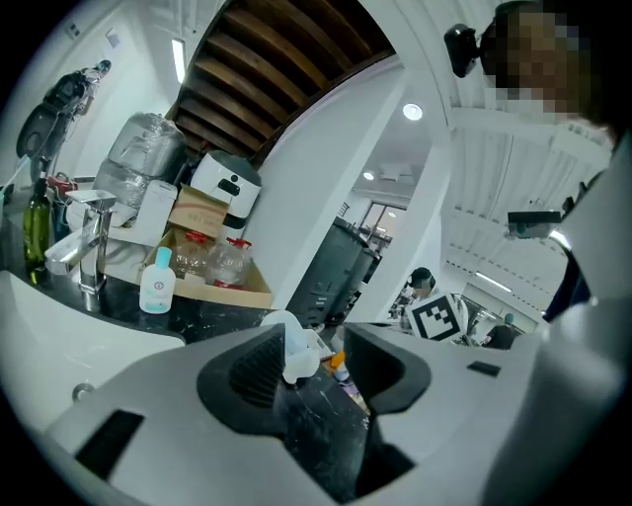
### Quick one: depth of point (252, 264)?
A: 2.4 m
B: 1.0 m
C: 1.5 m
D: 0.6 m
B: 1.0 m

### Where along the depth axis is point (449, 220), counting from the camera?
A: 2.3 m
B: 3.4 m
A: 2.3 m

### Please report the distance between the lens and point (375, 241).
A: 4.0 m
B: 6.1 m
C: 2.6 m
B: 6.1 m

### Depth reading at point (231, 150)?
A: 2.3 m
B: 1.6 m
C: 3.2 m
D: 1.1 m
B: 1.6 m

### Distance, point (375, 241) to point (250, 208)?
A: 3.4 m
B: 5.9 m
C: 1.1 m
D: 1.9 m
B: 5.9 m

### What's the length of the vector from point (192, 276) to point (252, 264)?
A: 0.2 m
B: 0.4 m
B: 0.4 m

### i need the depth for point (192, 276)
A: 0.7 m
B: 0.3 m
A: 0.7 m

